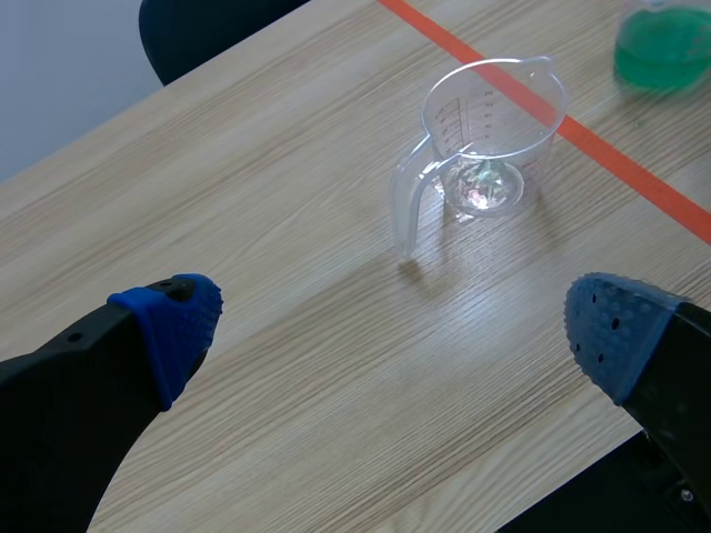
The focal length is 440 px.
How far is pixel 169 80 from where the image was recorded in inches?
22.01

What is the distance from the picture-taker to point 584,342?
97 millimetres

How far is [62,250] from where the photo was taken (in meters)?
0.448

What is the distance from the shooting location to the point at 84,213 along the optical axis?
46.8cm

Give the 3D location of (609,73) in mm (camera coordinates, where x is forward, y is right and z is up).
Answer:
(381, 222, 179)

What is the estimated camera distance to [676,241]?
29.6 centimetres

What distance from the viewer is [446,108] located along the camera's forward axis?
32.1 cm

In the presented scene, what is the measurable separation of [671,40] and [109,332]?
0.413 meters

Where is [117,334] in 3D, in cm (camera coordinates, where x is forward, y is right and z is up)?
(7.8, -4.3, -1.1)

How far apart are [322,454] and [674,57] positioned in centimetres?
39.2

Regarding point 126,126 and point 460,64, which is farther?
point 126,126

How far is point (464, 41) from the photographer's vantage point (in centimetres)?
44.9

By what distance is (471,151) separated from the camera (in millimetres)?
369

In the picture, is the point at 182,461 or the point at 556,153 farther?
the point at 556,153

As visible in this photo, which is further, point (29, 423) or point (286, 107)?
point (286, 107)

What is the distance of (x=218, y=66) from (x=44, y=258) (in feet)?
0.990

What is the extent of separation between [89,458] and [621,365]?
99mm

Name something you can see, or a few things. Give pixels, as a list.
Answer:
- empty beaker (483, 140)
